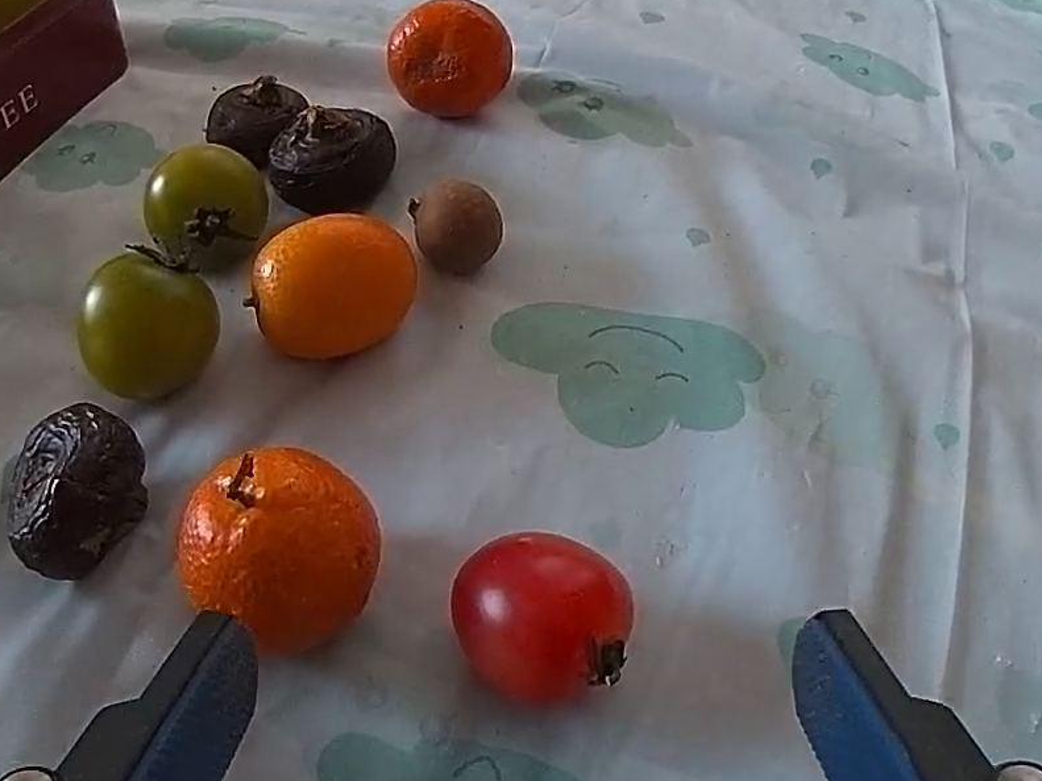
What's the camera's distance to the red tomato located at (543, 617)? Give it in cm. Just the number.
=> 13.8
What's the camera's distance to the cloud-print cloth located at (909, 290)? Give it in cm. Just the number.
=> 22.9
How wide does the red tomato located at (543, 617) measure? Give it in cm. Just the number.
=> 3.3
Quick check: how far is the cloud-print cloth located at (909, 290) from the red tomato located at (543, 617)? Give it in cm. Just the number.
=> 16.4
